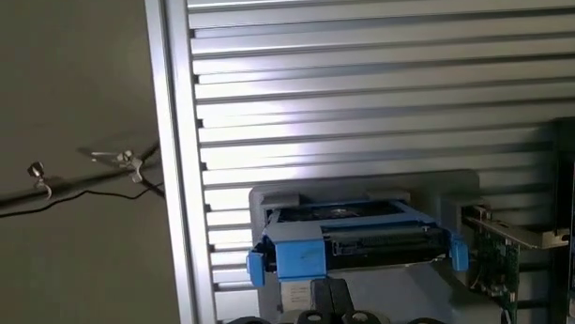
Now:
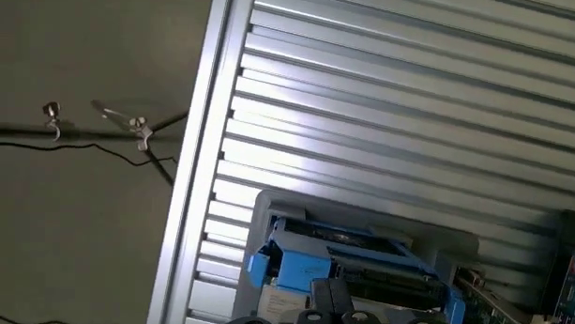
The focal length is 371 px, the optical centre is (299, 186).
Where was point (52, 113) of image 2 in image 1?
[37, 173]
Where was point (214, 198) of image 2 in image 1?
[209, 210]
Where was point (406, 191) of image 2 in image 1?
[392, 147]
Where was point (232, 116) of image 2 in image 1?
[202, 126]
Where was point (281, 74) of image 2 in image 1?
[238, 70]
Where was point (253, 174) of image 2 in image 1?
[240, 175]
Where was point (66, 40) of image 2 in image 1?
[35, 98]
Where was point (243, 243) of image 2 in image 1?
[250, 244]
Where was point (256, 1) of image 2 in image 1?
[189, 5]
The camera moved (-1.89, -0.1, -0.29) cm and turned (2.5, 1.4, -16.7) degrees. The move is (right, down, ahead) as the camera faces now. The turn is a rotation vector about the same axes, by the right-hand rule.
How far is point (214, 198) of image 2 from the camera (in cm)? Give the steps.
In image 1: (209, 210)
Lens distortion: small
Corrected for the turn = (209, 210) rotated by (-2.5, -1.4, 16.7) degrees = (194, 198)
Disparity in x = 194 − 214 = -20 px
Pixels from centre = 194 − 299 = -105 px
Depth = (focal length × move right − pixels from centre × move ahead) / disparity = (371 × (-1.89) − (-105) × (-0.29)) / (-20) = (-701.19 − 30.45) / (-20) = -731.64 / (-20) = 36.6 cm
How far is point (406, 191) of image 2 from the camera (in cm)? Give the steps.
In image 1: (392, 147)
Lens distortion: small
Corrected for the turn = (392, 147) rotated by (-2.5, -1.4, 16.7) degrees = (387, 190)
Disparity in x = 387 − 406 = -19 px
Pixels from centre = 387 − 299 = 88 px
Depth = (focal length × move right − pixels from centre × move ahead) / disparity = (371 × (-1.89) − 88 × (-0.29)) / (-19) = (-701.19 − (-25.52)) / (-19) = -675.67 / (-19) = 35.6 cm
